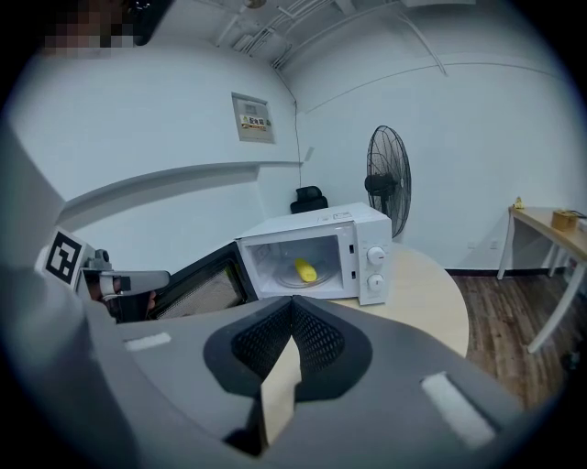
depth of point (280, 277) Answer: Roughly 527 mm.
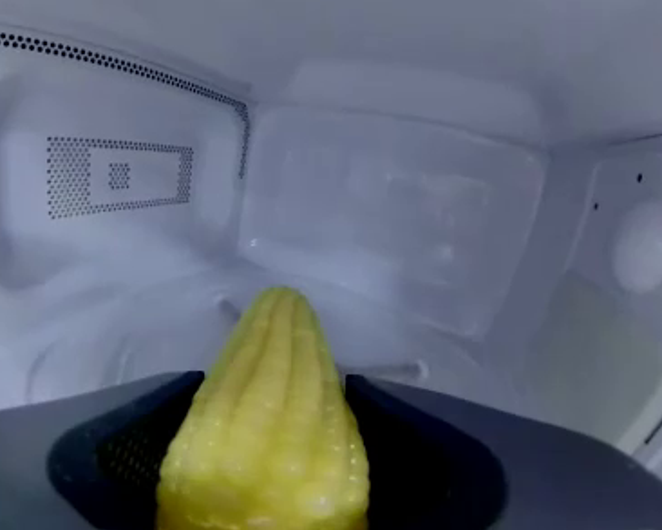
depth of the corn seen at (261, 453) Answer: Roughly 63 mm.
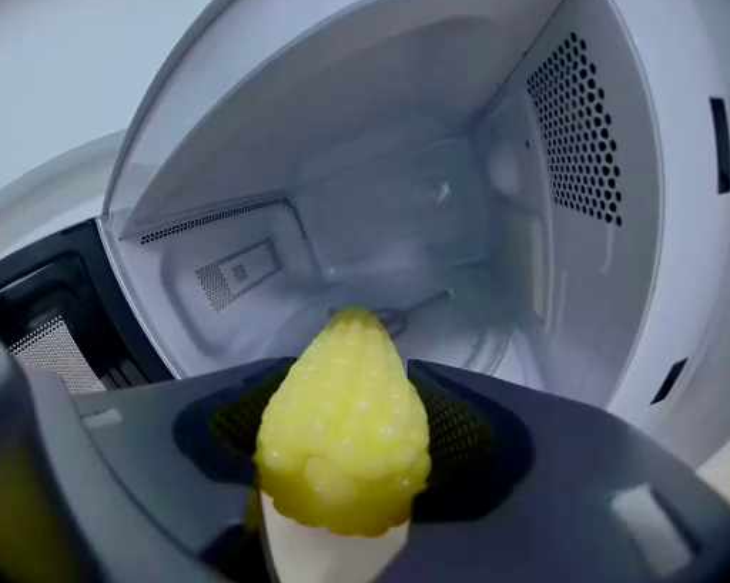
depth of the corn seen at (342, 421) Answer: Roughly 66 mm.
